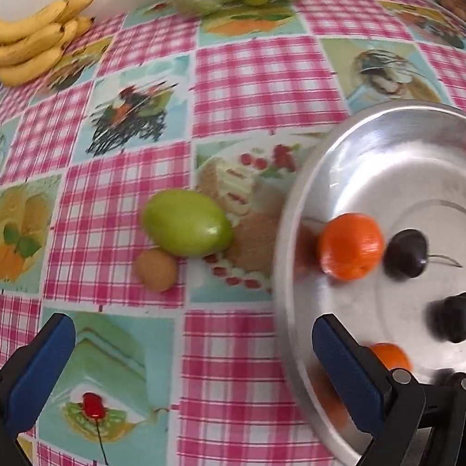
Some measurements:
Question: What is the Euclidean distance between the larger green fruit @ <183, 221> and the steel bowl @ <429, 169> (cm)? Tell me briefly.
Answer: Estimated: 17.9 cm.

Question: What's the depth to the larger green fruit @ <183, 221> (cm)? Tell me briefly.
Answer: Close to 15.6 cm.

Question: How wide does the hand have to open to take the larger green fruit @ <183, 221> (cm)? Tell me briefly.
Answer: Approximately 5.2 cm.

